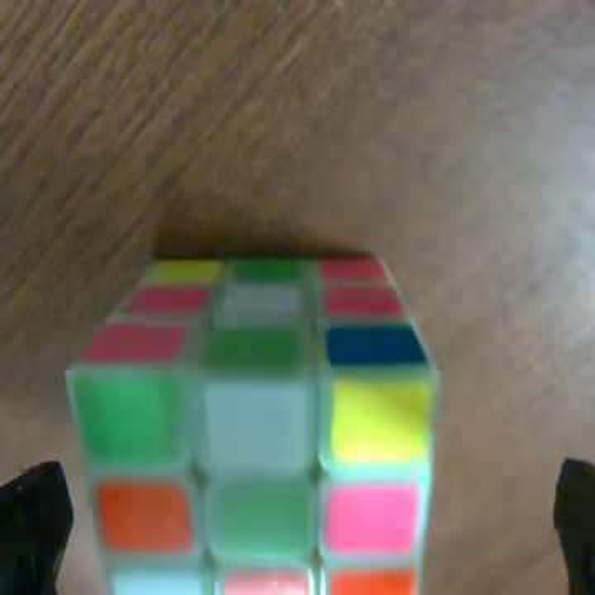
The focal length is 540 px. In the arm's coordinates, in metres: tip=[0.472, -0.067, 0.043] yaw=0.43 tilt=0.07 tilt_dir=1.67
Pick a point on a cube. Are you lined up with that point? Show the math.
Cube: at (257, 415)
Going straight down, the gripper lands at: (298, 492)
Gap right in the image ≈ -0.007 m
Gap up in the image ≈ 0.022 m
Image right, in the arm's axes = (cos(yaw), sin(yaw)) = (cos(0.43), sin(0.43)) = (0.909, 0.417)
Image up, in the arm's axes = (-sin(yaw), cos(yaw)) = (-0.417, 0.909)
Move = gap right * image right + gap up * image up = -0.007 * (0.909, 0.417) + 0.022 * (-0.417, 0.909) = (-0.016, 0.017) m
New position = tip + move = (0.472, -0.067) + (-0.016, 0.017) = (0.456, -0.050) m
Distance to move = sqrt((-0.016)^2 + 0.017^2) = 0.023 m
Lined up (within 0.02 m)? 0.023 >= 0.02, so no
